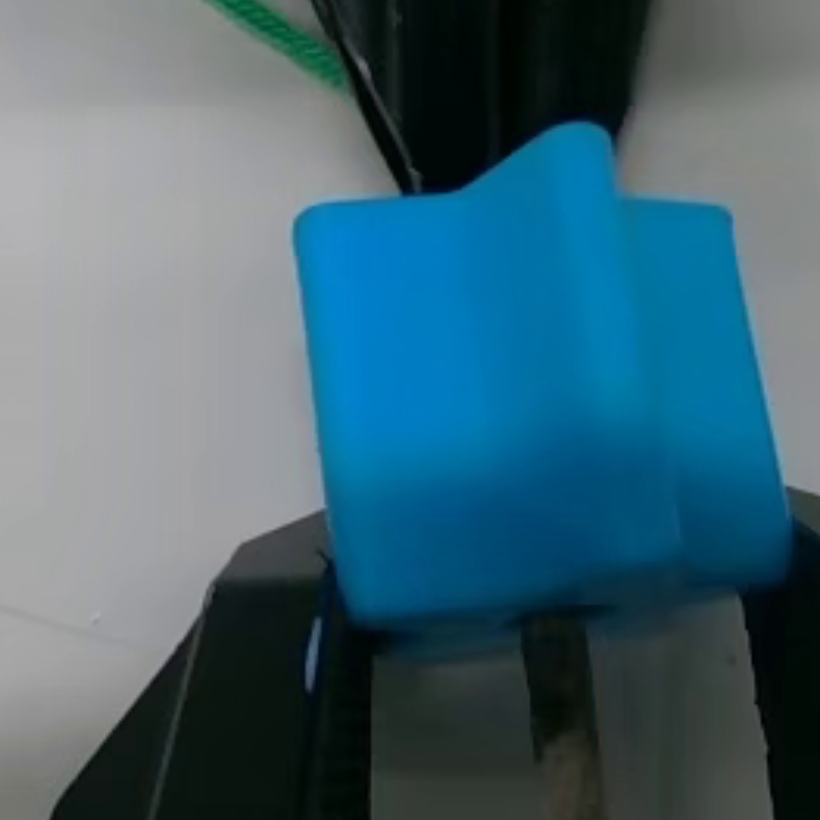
Query: In the real world, how wide is the light blue block near (528, 410), in cm?
Result: Around 3.1 centimetres across.
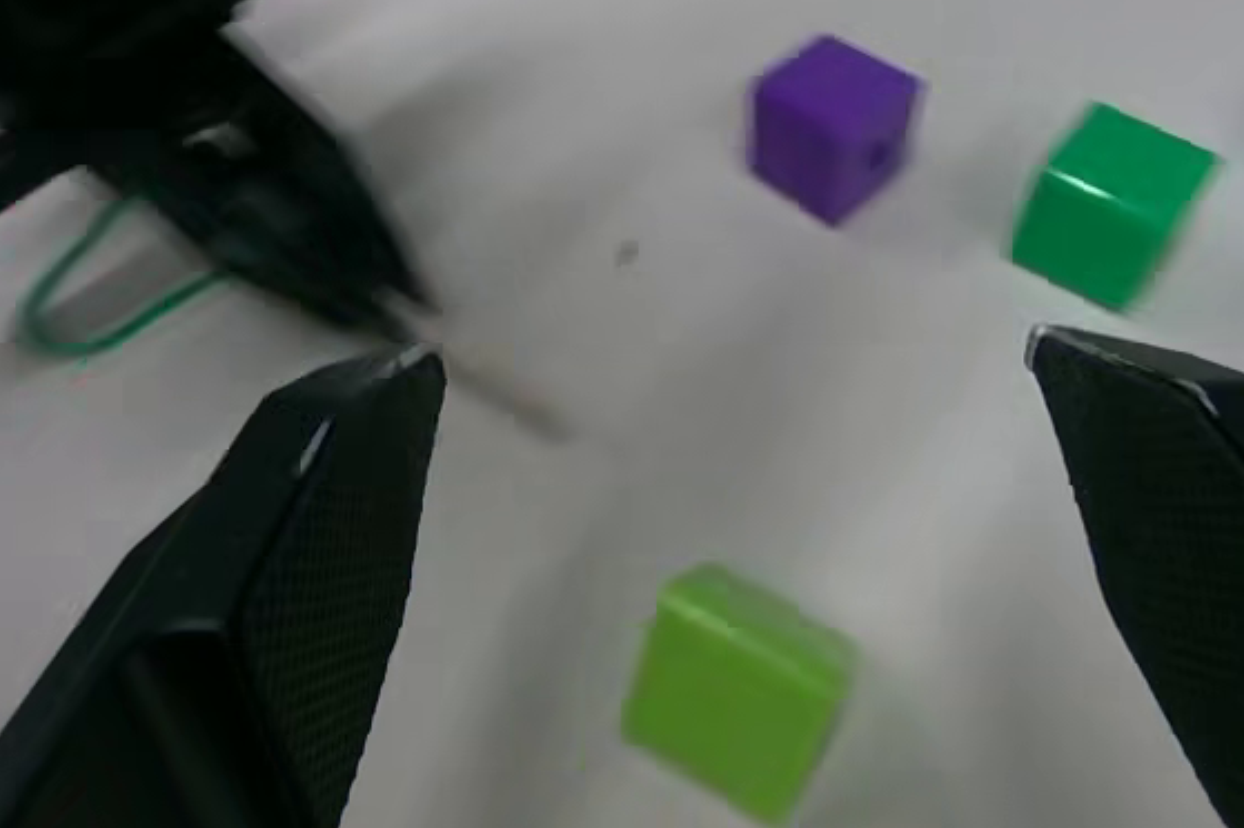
Query: In the real world, how wide is the lime green block near (733, 691), in cm?
Result: Around 3.0 centimetres across.
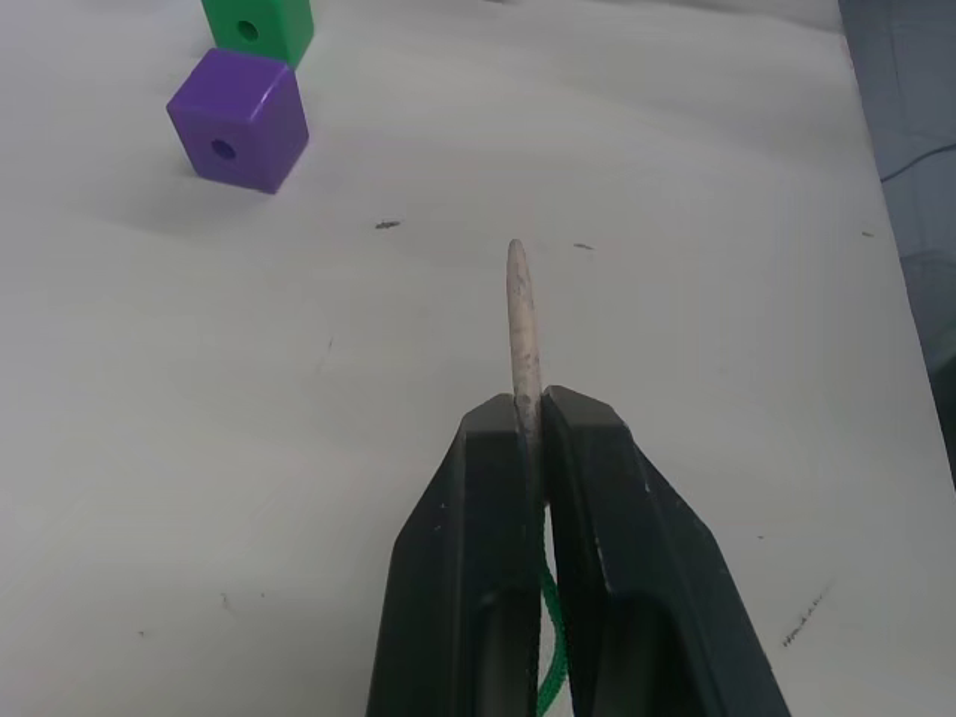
Query: In the real world, how wide is the purple block near (238, 121), in cm?
Result: Around 4.1 centimetres across.
